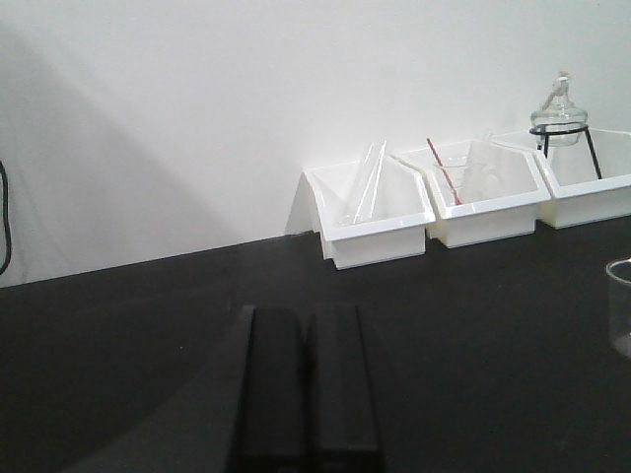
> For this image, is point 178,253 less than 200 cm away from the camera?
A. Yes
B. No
A
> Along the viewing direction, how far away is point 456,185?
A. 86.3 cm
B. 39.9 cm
A
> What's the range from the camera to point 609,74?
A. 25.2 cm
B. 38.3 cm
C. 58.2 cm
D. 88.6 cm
D
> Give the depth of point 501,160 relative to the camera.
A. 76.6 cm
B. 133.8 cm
A
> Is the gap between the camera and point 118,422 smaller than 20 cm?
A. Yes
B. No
B
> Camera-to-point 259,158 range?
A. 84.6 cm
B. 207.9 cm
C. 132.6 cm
A
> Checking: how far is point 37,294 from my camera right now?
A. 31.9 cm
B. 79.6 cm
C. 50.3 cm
B
